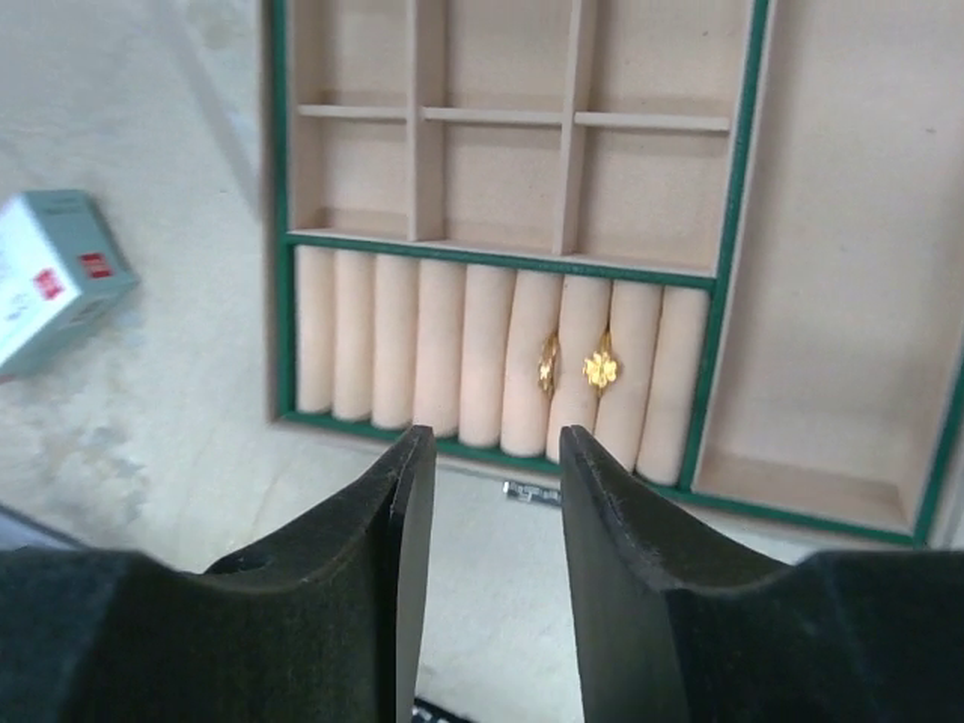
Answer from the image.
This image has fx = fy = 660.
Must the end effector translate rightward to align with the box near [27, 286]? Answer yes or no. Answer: no
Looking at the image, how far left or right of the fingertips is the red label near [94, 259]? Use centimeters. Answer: 19.5 to the left
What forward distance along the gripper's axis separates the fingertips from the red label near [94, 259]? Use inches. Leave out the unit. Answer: 6.1
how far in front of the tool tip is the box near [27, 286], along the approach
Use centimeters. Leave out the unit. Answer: 14.2
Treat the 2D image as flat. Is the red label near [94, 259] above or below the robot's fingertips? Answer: above
